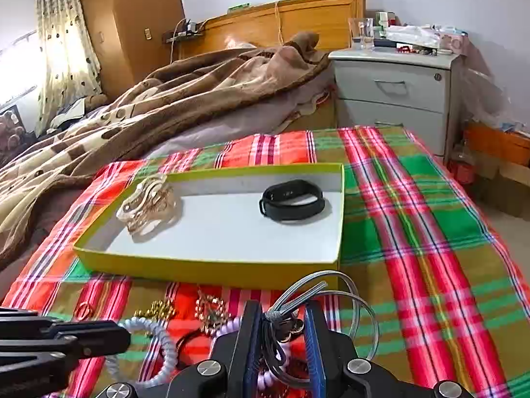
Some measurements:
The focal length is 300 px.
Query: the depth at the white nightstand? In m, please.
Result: 0.803 metres
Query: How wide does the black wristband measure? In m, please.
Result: 0.070 metres
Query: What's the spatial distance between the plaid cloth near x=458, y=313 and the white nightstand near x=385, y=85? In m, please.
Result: 0.830 metres
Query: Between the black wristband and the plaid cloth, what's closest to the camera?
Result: The plaid cloth
